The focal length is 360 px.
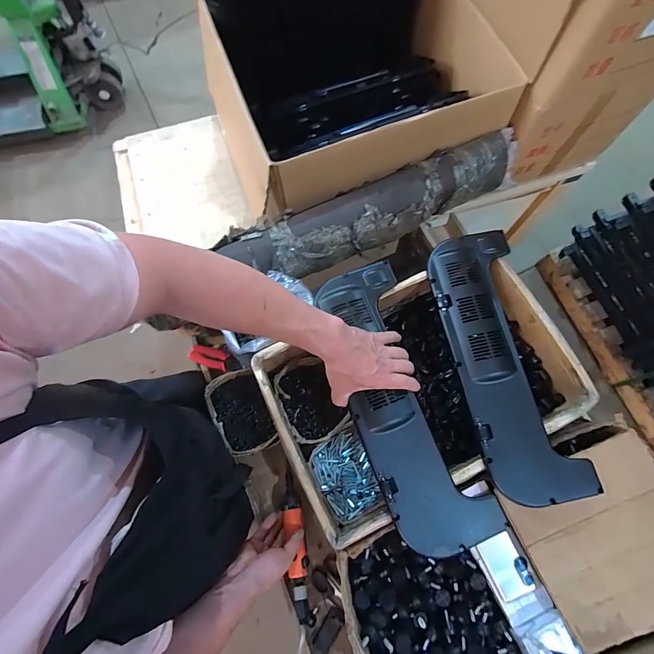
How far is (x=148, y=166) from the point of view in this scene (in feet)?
3.418

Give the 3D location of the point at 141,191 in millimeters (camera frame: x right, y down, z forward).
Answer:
(-525, -384, 1026)

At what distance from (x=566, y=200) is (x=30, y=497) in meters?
2.631

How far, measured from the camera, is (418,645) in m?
0.593

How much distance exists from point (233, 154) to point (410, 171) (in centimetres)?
61.3

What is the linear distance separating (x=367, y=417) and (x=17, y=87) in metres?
2.732

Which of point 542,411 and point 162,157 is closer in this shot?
point 542,411

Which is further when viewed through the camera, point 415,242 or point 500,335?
point 415,242

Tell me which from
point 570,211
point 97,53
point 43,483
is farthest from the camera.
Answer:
point 570,211

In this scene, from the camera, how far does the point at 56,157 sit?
6.382 ft

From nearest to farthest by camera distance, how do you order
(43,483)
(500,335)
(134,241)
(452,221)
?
(43,483) → (134,241) → (500,335) → (452,221)

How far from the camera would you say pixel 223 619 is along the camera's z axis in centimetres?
51.5

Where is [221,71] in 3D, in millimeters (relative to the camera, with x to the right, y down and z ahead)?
(-281, -678, 962)

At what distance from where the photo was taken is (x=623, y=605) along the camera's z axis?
0.569 metres

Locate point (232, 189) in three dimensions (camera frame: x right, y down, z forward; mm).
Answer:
(-260, -380, 1001)

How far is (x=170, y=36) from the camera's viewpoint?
213.9 centimetres

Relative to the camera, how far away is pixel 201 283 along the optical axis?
0.418 meters

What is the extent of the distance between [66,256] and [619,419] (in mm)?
853

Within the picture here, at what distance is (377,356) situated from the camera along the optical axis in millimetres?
551

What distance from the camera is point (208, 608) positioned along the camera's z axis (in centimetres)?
51.1

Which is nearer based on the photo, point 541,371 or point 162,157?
point 541,371

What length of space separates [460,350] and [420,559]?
37.5 centimetres

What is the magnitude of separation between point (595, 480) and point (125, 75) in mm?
2700
